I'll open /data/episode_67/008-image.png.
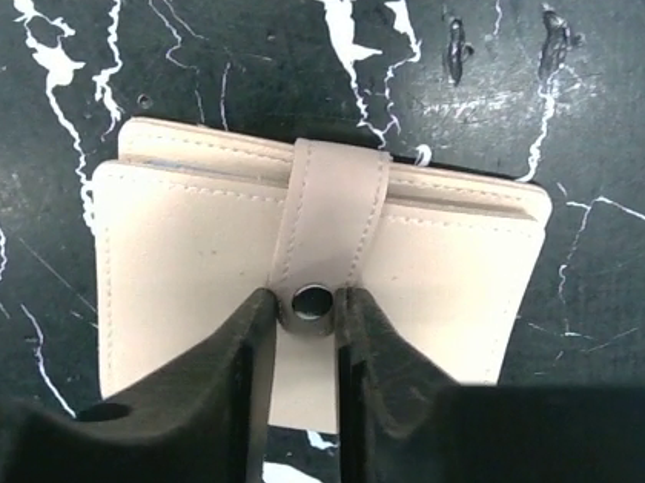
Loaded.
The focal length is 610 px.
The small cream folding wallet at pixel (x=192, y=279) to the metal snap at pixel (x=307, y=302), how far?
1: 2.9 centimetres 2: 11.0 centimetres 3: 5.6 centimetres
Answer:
1: 2.9 centimetres
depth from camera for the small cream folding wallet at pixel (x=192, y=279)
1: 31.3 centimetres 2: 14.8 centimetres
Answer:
2: 14.8 centimetres
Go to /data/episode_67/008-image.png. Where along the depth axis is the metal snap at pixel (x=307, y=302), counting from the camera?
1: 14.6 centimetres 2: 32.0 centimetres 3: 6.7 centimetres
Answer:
1: 14.6 centimetres
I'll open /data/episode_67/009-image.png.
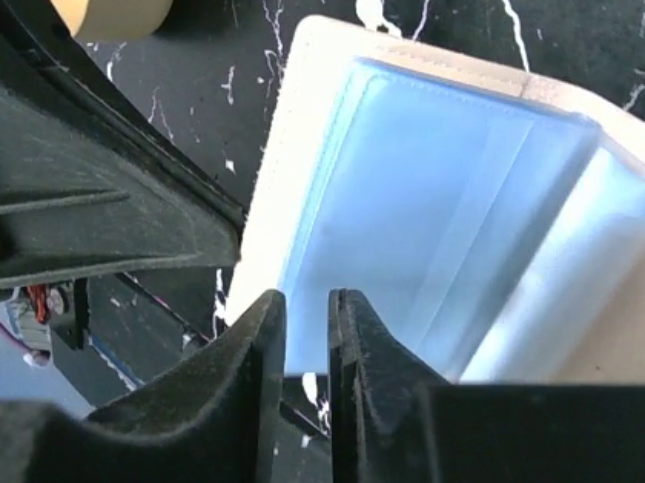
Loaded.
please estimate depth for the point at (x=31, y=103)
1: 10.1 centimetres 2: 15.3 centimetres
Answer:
2: 15.3 centimetres
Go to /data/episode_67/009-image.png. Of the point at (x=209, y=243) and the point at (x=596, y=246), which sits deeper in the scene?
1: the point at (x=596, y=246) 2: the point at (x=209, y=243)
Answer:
2: the point at (x=209, y=243)
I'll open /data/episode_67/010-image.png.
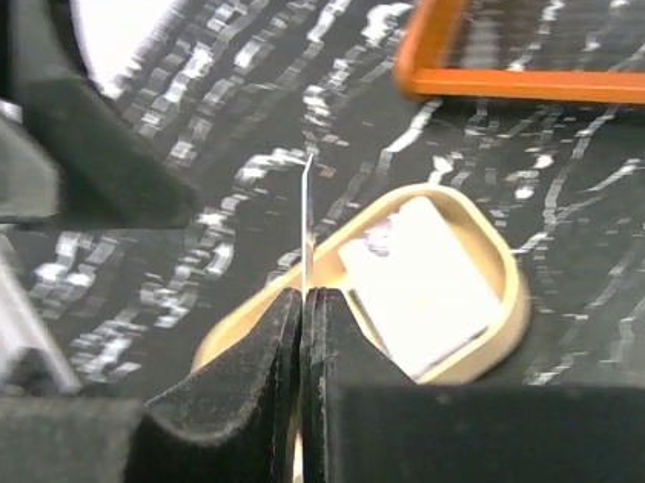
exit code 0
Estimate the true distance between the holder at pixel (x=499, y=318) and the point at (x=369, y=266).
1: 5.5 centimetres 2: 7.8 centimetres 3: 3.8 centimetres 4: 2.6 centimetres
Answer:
2: 7.8 centimetres
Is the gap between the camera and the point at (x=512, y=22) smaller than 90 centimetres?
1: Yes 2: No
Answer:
1: Yes
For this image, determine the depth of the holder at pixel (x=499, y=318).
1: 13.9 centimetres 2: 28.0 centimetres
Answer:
2: 28.0 centimetres
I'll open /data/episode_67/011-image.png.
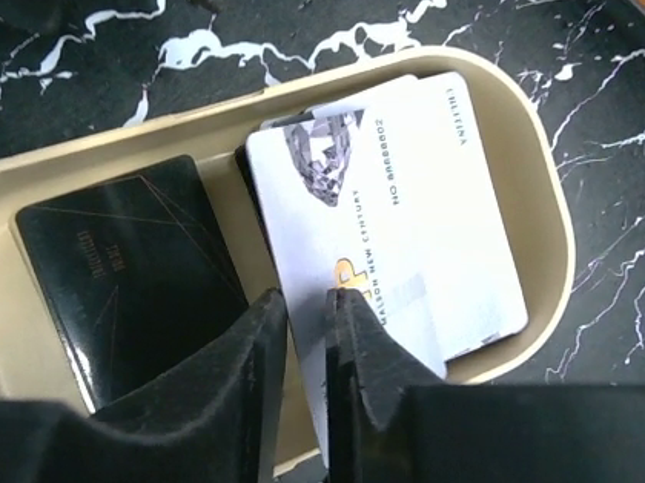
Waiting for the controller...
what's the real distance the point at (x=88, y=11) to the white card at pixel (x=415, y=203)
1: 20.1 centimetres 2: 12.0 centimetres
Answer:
2: 12.0 centimetres
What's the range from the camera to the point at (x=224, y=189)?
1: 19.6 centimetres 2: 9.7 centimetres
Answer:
1: 19.6 centimetres
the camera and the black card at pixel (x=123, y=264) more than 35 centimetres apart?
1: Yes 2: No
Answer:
2: No
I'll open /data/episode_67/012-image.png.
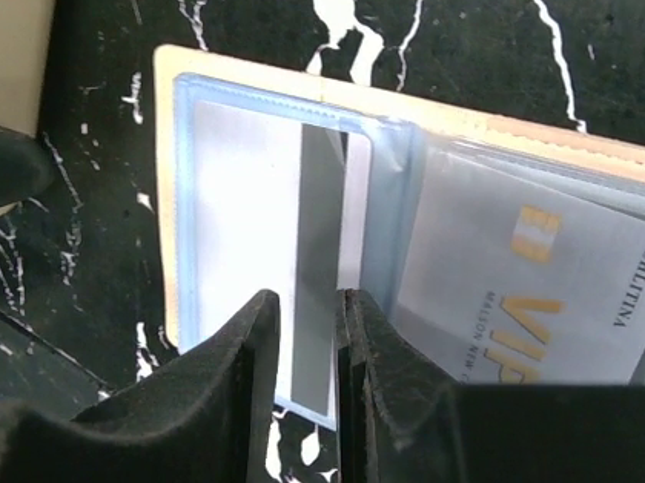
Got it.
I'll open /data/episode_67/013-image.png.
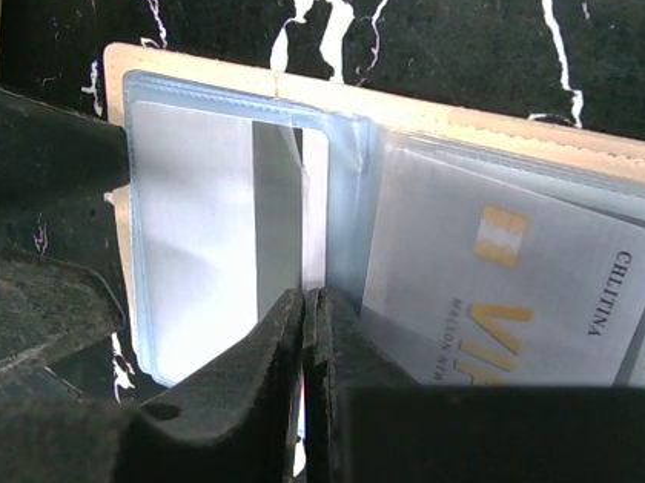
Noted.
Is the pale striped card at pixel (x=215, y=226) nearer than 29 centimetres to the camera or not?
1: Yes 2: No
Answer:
1: Yes
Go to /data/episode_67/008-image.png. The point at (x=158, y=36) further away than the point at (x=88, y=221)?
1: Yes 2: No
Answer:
2: No
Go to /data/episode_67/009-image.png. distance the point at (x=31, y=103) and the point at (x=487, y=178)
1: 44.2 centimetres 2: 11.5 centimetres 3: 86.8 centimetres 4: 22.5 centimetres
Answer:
2: 11.5 centimetres
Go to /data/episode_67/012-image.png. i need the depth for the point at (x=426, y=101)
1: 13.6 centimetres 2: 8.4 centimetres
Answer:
1: 13.6 centimetres
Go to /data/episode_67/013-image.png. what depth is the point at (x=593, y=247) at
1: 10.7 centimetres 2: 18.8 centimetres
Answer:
1: 10.7 centimetres
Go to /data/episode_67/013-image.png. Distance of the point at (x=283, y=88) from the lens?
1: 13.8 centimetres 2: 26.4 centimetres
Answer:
1: 13.8 centimetres
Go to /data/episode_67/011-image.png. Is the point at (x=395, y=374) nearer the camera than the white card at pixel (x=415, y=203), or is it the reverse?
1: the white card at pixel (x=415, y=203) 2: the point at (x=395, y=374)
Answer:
2: the point at (x=395, y=374)
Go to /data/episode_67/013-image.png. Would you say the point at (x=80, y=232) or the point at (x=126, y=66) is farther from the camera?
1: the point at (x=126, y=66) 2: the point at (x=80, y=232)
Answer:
2: the point at (x=80, y=232)
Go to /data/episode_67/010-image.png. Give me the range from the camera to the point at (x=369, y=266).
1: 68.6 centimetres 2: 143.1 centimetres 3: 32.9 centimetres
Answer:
3: 32.9 centimetres
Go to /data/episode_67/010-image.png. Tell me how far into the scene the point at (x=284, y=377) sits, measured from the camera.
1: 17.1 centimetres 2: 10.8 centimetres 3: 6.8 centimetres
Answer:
2: 10.8 centimetres
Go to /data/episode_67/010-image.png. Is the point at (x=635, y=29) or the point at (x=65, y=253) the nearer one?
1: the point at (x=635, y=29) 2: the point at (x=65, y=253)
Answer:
1: the point at (x=635, y=29)
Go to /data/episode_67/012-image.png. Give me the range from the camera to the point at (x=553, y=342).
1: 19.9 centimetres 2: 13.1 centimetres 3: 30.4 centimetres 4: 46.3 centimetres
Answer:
2: 13.1 centimetres
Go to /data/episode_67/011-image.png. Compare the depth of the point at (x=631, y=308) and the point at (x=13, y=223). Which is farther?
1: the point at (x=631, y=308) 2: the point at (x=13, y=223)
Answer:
1: the point at (x=631, y=308)
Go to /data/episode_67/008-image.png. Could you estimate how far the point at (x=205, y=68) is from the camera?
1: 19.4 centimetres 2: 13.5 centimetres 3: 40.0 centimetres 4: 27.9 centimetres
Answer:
2: 13.5 centimetres
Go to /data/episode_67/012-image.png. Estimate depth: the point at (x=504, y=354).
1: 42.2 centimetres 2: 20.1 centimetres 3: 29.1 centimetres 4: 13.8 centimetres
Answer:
4: 13.8 centimetres
